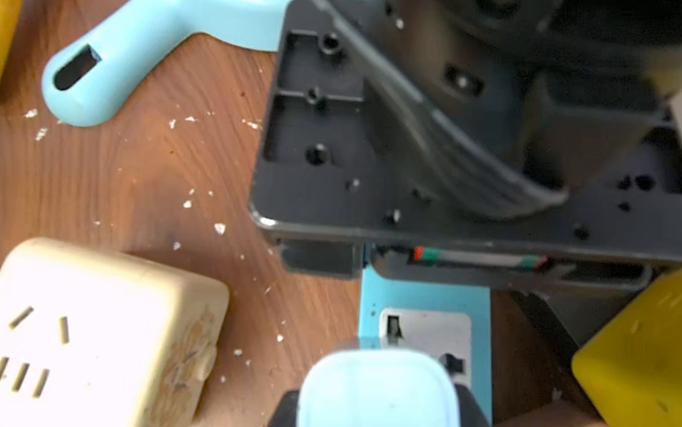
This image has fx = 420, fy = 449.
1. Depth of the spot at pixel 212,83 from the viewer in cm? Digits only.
21.6
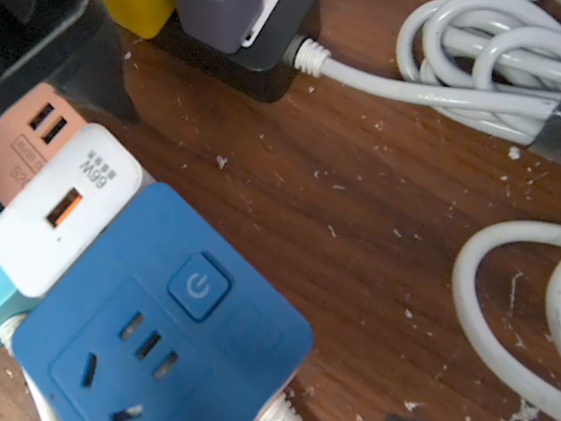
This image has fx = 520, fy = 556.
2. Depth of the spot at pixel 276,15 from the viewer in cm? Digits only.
22.2
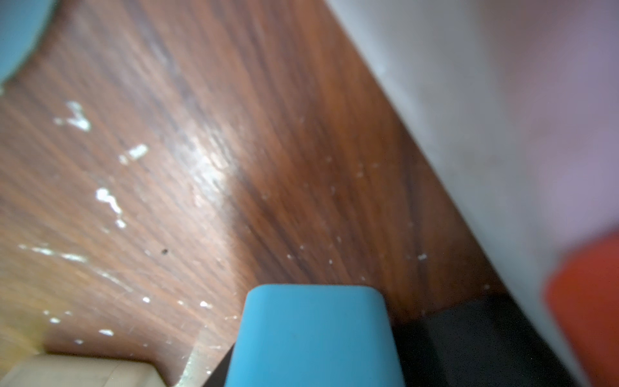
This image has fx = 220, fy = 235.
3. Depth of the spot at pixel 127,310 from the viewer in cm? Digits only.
8.3
